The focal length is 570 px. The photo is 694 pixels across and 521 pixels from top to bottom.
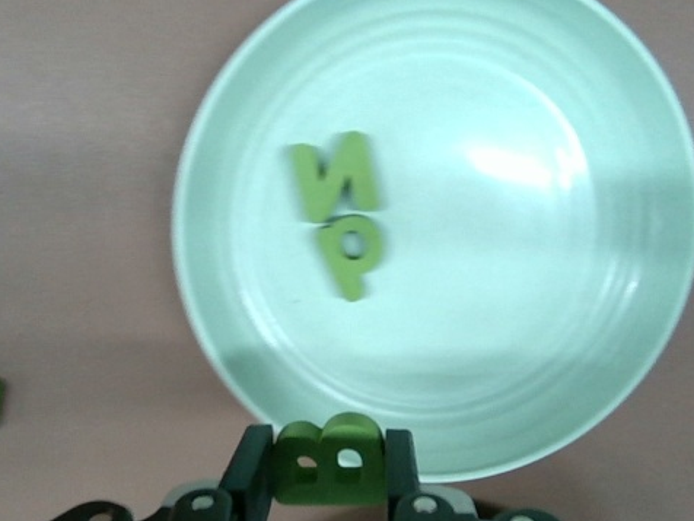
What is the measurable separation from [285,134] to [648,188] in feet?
0.474

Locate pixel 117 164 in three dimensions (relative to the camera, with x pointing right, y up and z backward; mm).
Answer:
(-92, 39, -230)

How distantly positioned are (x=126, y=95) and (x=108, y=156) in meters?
0.025

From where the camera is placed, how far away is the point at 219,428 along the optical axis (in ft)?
0.820

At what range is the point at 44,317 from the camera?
0.787 ft

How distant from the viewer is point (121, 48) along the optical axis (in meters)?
0.222

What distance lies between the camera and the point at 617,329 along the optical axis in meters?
0.228

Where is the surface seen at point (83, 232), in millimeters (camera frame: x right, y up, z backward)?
(-108, 11, -234)

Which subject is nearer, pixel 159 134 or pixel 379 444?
pixel 379 444

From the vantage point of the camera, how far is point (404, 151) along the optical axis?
226 millimetres

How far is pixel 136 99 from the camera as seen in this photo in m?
0.226

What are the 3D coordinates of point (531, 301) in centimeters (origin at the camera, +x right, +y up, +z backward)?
(7.8, -1.7, -23.7)

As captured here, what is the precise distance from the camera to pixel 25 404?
24.6 centimetres

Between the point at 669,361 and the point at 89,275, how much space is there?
0.256m

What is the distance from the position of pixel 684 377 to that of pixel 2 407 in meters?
0.303

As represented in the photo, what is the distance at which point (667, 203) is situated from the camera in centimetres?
21.6

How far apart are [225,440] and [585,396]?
0.510ft

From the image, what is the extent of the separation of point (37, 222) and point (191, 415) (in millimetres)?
103

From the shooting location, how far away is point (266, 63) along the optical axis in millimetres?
204

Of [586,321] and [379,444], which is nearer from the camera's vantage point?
[379,444]

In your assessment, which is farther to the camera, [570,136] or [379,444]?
[570,136]
